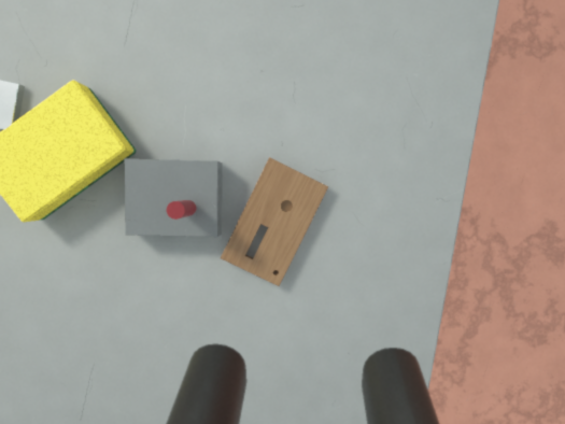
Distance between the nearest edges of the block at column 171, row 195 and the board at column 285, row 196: 0.4 inches
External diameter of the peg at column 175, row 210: 0.6 inches
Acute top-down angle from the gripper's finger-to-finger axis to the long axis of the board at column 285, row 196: 65°
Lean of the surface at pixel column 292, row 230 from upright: 90°
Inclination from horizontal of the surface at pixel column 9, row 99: 1°
